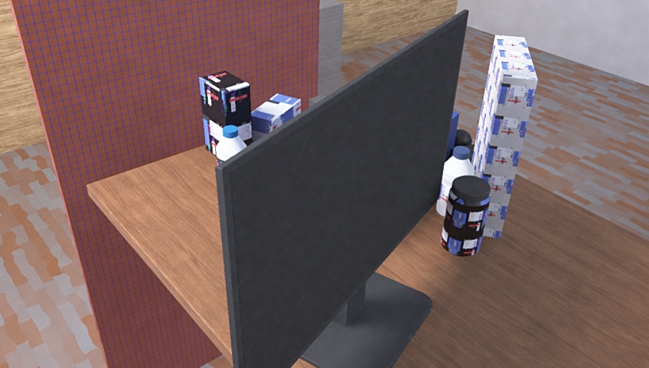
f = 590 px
the jar at pixel (465, 215) or the monitor at pixel (338, 214) farther away: jar
the box at pixel (225, 107) or the spot at pixel (407, 294) farther away: box at pixel (225, 107)
the spot at pixel (324, 333) or the spot at pixel (214, 112) farther away: spot at pixel (214, 112)
the spot at pixel (364, 111) or the spot at pixel (262, 182) farther away: spot at pixel (364, 111)
the spot at pixel (386, 97) or the spot at pixel (399, 219) farther away: spot at pixel (399, 219)
the monitor at pixel (338, 214) to the jar at pixel (465, 215) straight line (meters): 0.363
